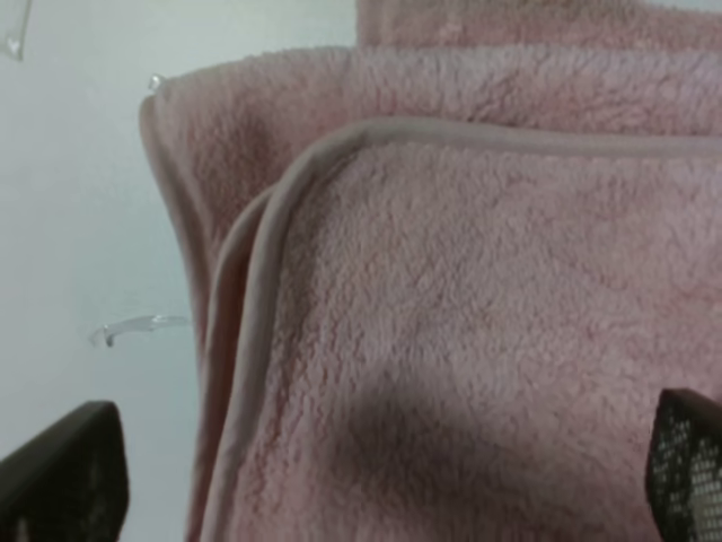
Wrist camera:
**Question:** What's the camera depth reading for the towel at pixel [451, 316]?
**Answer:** About 16.9 cm

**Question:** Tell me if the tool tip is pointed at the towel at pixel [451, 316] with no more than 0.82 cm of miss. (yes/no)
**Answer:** No

